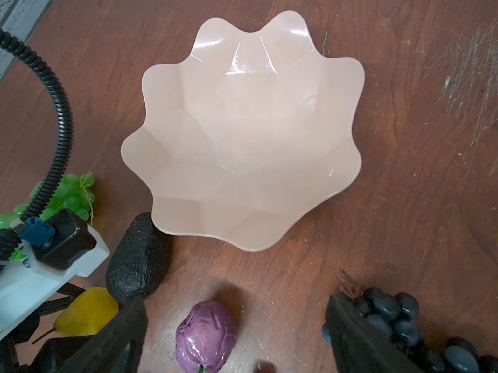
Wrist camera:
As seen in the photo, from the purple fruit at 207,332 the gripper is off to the right.
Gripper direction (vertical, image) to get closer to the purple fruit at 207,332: down.
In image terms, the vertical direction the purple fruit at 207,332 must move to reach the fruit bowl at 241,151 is up.
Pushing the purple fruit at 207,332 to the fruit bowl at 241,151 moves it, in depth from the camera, farther
